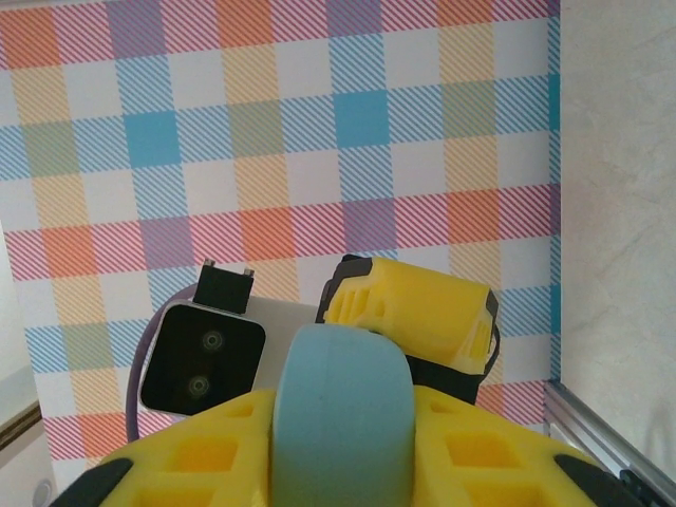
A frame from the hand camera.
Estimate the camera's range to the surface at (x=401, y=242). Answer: Approx. 709 mm
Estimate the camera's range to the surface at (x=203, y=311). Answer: Approx. 162 mm
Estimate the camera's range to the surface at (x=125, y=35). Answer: Approx. 665 mm
